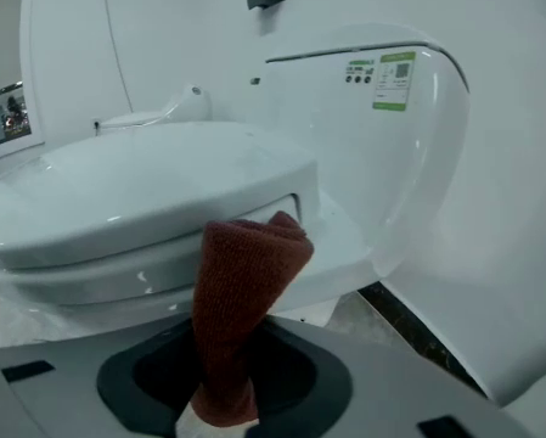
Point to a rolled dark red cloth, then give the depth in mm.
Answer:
(242,278), 80 mm

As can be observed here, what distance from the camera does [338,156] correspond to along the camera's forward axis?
253 millimetres

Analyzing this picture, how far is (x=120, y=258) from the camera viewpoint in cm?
7.7

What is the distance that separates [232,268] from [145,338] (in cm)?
4.9

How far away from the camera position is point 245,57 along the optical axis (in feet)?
2.73

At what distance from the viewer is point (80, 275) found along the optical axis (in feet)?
0.21

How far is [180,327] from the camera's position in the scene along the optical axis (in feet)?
0.24

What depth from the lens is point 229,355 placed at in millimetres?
80

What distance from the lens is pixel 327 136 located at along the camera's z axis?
0.27m

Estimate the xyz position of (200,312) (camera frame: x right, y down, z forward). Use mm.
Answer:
(-34, 46, 79)

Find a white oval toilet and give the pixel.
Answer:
(123, 192)

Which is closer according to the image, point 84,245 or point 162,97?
point 84,245

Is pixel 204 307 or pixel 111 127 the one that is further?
pixel 111 127

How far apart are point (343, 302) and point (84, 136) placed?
214.6cm

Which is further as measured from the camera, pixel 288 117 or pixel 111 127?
pixel 111 127

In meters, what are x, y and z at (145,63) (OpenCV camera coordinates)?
(-0.972, -1.319, 1.022)

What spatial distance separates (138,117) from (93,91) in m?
0.90

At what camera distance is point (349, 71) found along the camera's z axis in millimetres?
224

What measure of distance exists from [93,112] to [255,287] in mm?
1959
